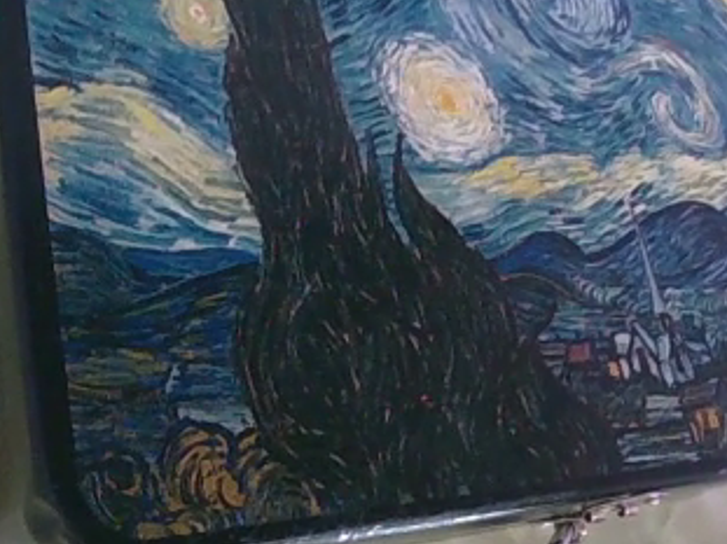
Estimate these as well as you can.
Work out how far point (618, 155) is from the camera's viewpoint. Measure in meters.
roughly 0.23 meters
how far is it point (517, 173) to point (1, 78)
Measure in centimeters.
roughly 10 centimeters
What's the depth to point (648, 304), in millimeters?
roughly 213 millimeters
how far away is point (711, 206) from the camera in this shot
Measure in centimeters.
roughly 24 centimeters
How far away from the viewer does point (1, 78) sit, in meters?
roughly 0.16 meters
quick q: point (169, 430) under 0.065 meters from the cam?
no
